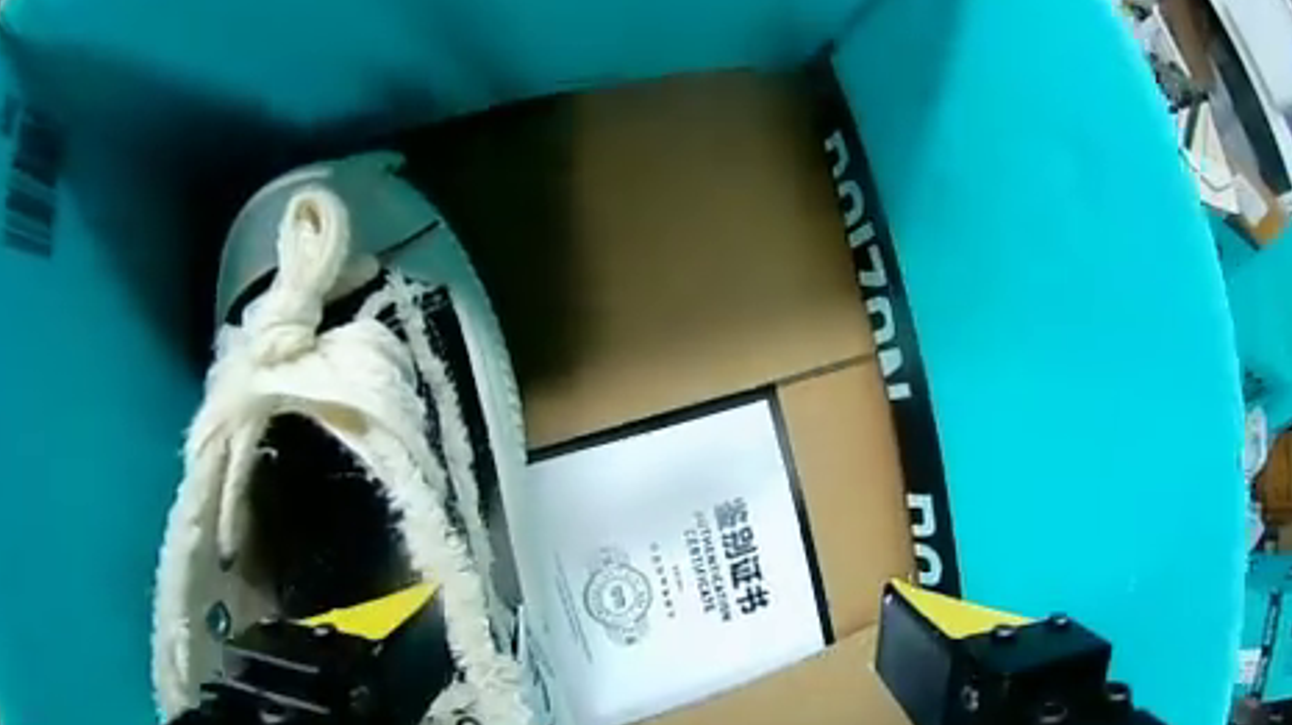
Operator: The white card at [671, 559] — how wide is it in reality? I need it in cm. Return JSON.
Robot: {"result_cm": 10.2}
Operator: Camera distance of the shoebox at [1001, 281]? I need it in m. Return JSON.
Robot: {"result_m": 0.167}
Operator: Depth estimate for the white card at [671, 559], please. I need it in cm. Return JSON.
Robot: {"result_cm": 21.9}
